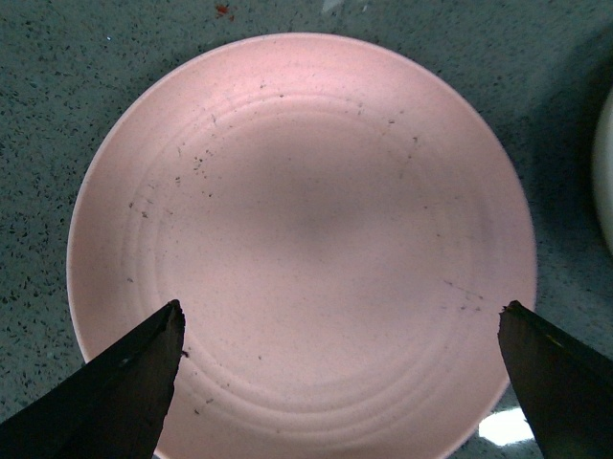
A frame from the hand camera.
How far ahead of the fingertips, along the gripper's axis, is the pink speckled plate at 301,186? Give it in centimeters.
12.1cm
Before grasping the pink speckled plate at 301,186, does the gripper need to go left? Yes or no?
Yes
